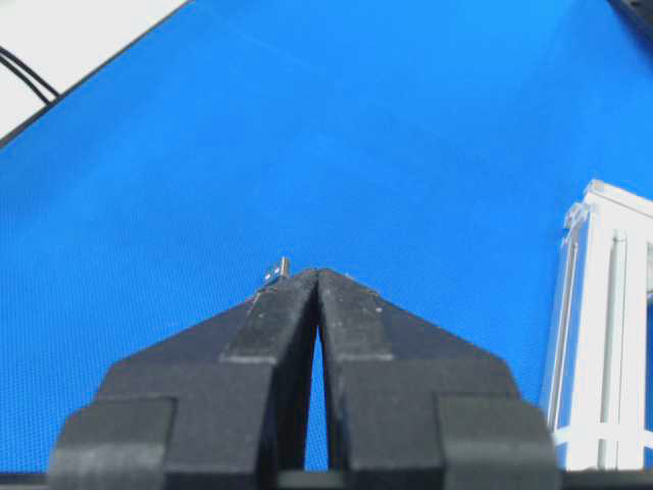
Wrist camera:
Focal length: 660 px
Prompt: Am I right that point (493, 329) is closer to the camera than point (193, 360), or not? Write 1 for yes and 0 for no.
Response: 0

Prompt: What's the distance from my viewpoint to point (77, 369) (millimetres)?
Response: 239 millimeters

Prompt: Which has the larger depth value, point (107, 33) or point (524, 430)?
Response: point (107, 33)

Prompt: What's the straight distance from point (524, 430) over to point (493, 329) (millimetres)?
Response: 219 millimeters

